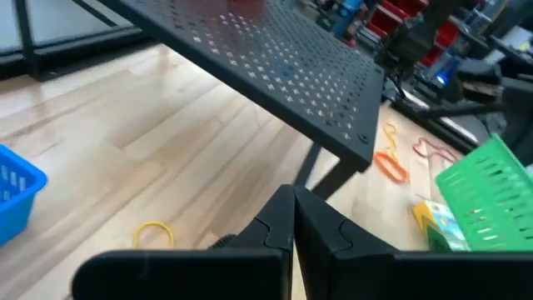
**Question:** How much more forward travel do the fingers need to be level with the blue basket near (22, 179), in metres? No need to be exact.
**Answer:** 0.06 m

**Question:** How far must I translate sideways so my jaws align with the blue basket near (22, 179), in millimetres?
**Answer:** 166 mm left

